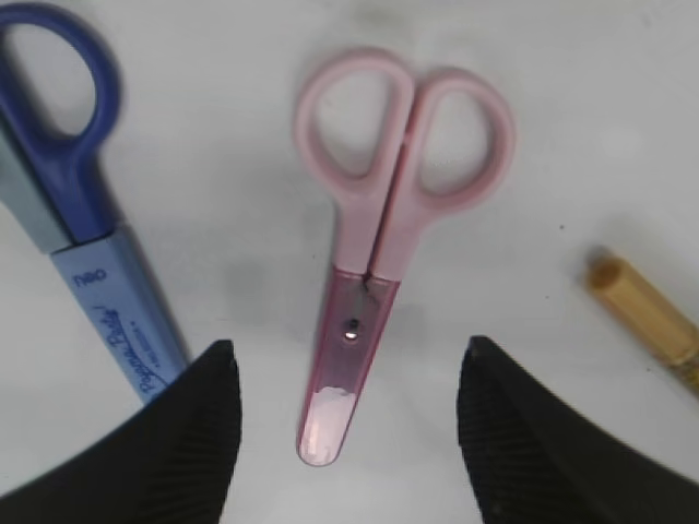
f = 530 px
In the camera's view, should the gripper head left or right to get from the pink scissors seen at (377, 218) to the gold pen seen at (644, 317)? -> right
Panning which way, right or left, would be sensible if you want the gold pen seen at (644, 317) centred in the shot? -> right
